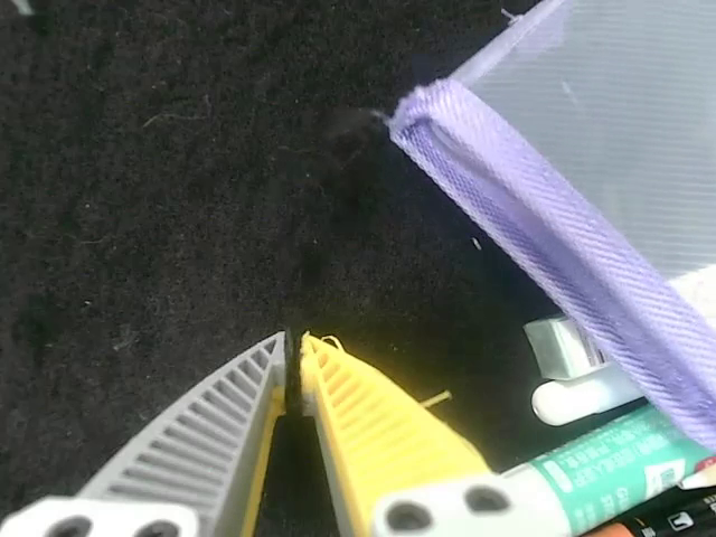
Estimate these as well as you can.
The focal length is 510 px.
Query: what is distance of the spot at <700, 320> to the camera
Result: Looks like 136 millimetres.
Query: Find the depth of the spot at <40, 301>.
Result: About 162 millimetres from the camera.
Query: I want to know how far the spot at <93, 493> is from the camera.
Result: It's roughly 77 millimetres from the lens.
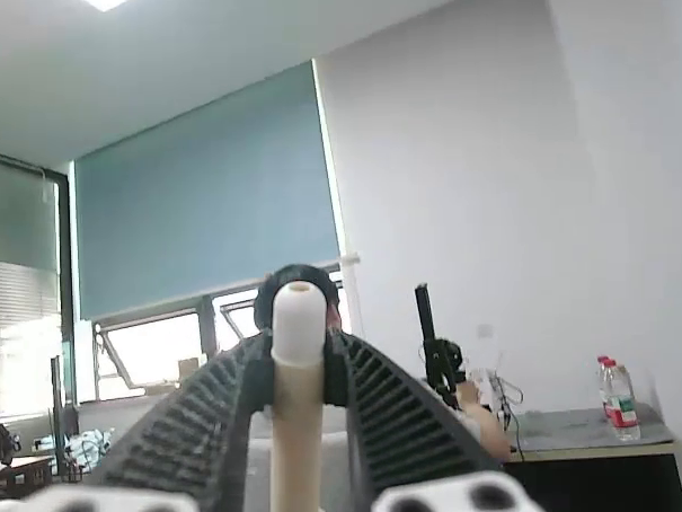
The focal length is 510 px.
Query: what is distance of the spot at <459, 222> to the camera
Result: Looks like 1851 millimetres.
Query: Find the depth of the spot at <400, 31>.
Result: About 2049 millimetres from the camera.
Query: I want to know how far the spot at <424, 137> is from the camera.
Result: It's roughly 1954 millimetres from the lens.
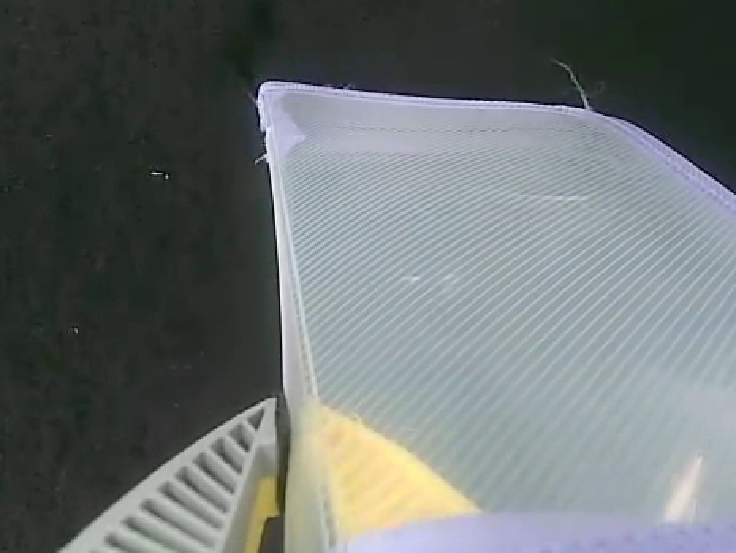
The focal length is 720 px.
Query: what is distance of the spot at <467, 347> to the camera
Result: Looks like 178 millimetres.
Query: Find the depth of the spot at <255, 170>.
Result: About 245 millimetres from the camera.
Query: I want to know how far the spot at <567, 255> is from the camera.
Result: It's roughly 194 millimetres from the lens.
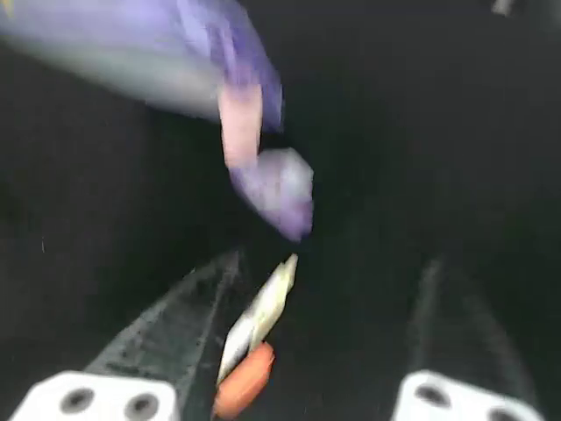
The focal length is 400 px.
Query: what is distance of the spot at <210, 181> to the camera
Result: Looks like 290 millimetres.
Query: Find the depth of the spot at <343, 46>.
Result: About 324 millimetres from the camera.
Query: I want to know how far the spot at <366, 51> is from the camera.
Result: It's roughly 324 millimetres from the lens.
